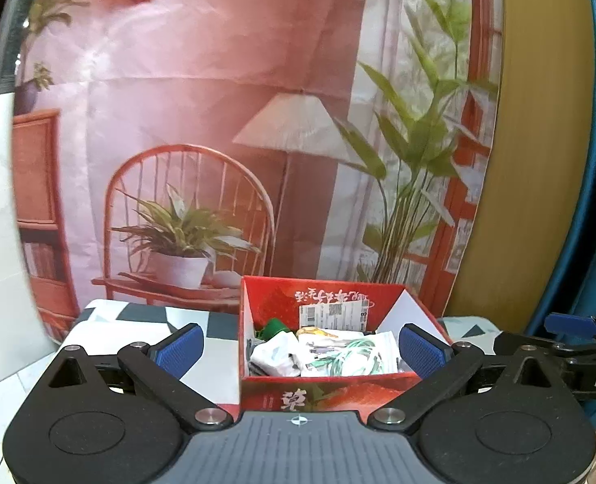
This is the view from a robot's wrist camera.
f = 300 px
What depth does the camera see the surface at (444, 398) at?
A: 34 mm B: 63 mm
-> B
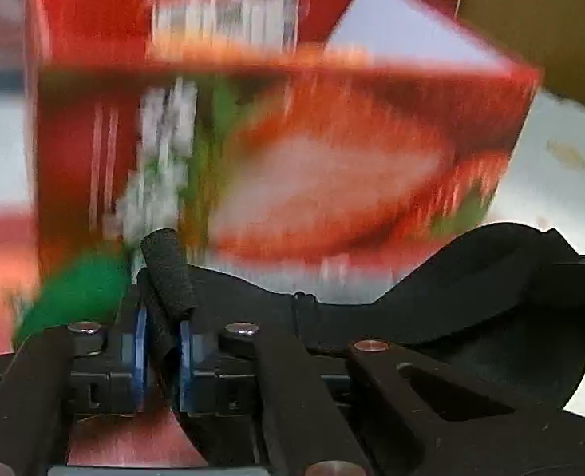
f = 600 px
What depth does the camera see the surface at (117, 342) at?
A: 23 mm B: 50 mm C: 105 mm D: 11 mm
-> C
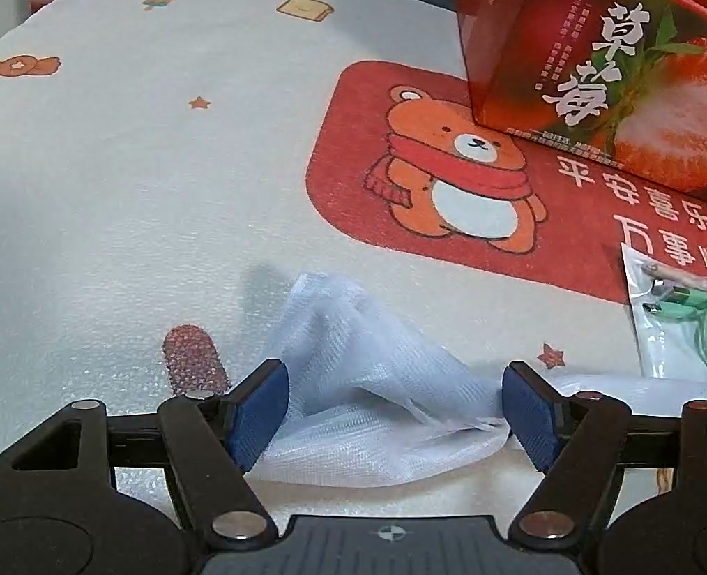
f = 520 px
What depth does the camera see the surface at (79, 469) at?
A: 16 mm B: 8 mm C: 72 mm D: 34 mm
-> C
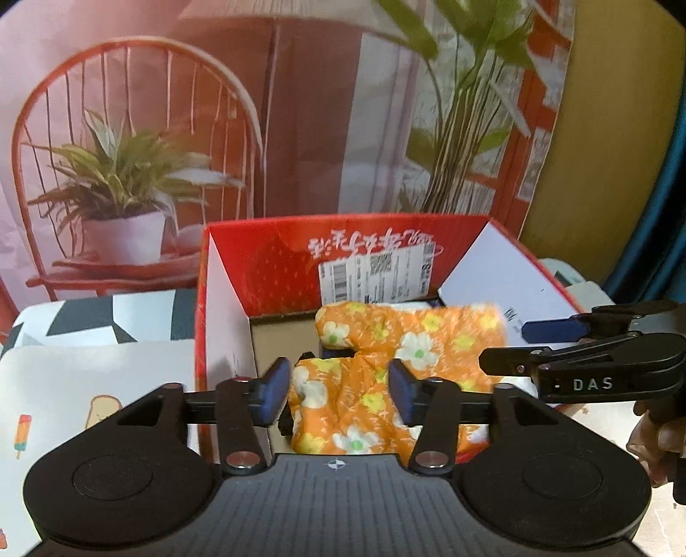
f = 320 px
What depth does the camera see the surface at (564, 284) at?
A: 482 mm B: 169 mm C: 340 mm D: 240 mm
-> A
